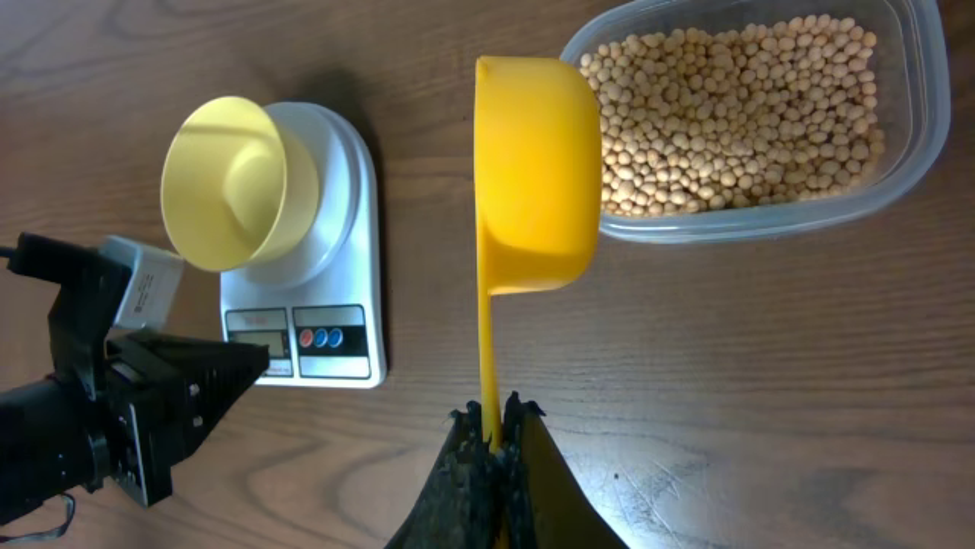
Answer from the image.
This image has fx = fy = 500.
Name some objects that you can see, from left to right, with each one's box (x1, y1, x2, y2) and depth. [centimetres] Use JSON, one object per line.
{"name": "yellow bowl", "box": [161, 96, 321, 271], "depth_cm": 38.1}
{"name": "white kitchen scale", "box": [221, 102, 387, 389], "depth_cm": 37.2}
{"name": "clear plastic container", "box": [561, 0, 951, 242], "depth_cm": 20.4}

